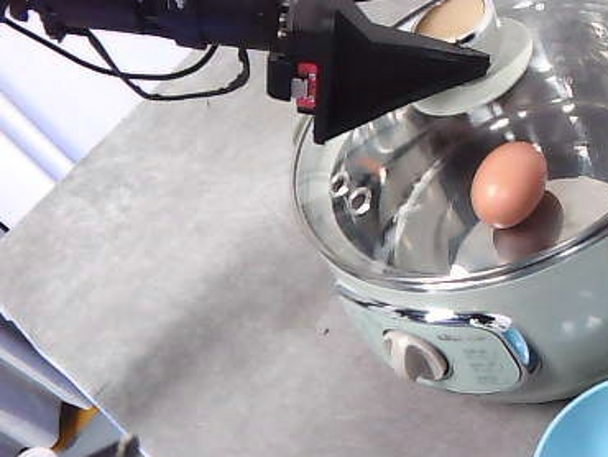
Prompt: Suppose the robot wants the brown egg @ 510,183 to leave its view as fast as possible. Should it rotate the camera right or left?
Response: Left

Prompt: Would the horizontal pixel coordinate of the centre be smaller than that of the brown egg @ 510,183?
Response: Yes

